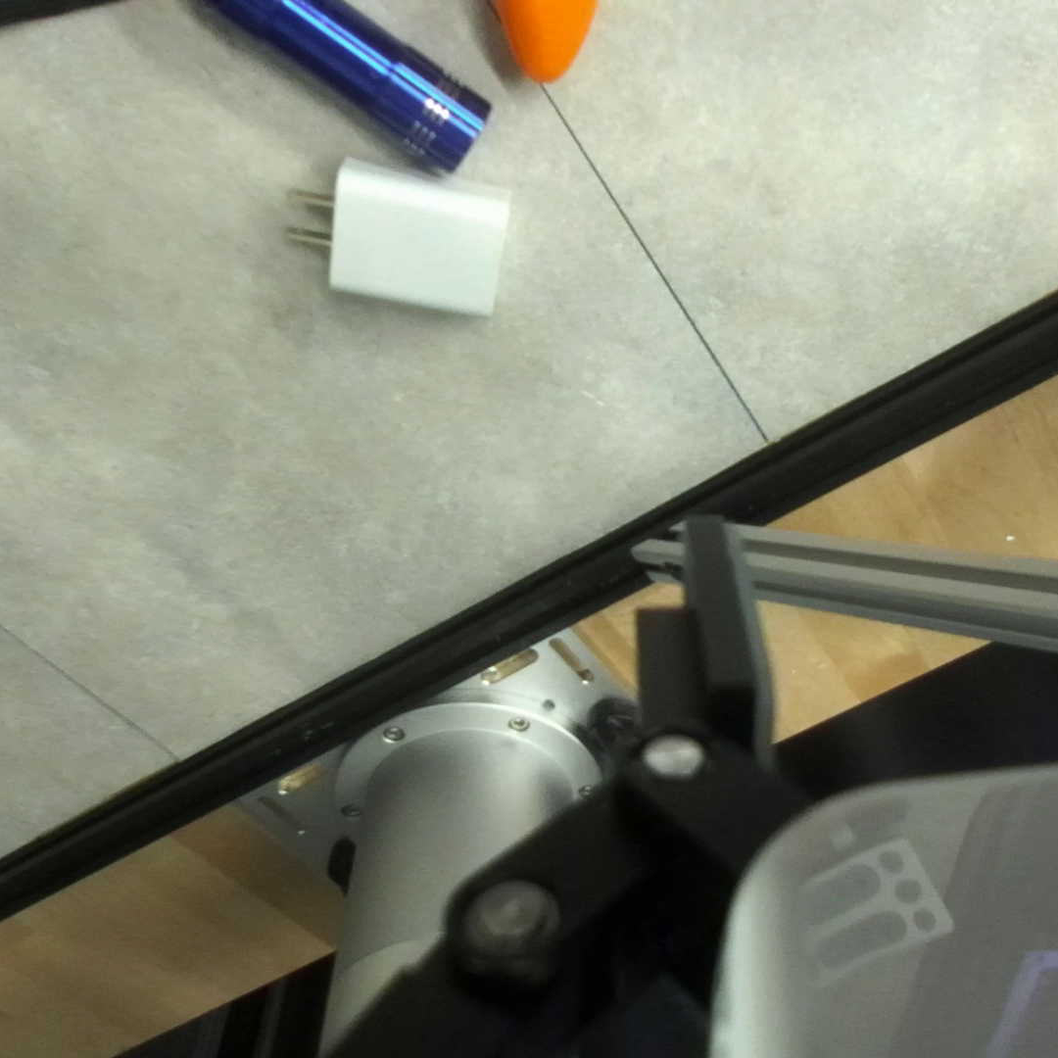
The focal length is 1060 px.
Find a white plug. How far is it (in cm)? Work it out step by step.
Pixel: (412, 240)
Edges: (384, 298), (407, 173)
Apparent size = √((407 − 384)² + (298 − 173)²) = 127 px
Actual size ≈ 3.9 cm
Depth = focal length × actual size ÷ apparent size = 1060 × 3.9 ÷ 127 = 32.6 cm
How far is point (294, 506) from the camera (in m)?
0.41
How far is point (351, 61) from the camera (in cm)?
30.1
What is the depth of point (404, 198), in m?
0.32
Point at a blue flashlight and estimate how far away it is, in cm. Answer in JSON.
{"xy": [432, 112], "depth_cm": 30.9}
